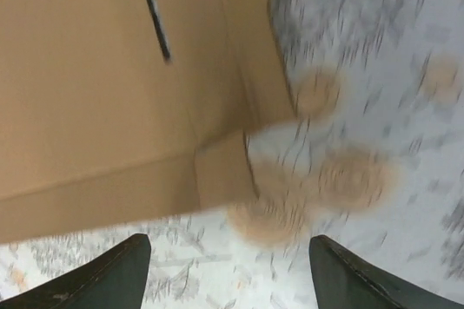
Looking down the gripper's axis, the fingertips are behind the box at 62,107 by 81 mm.
With the gripper as reference, the box at 62,107 sits to the left.
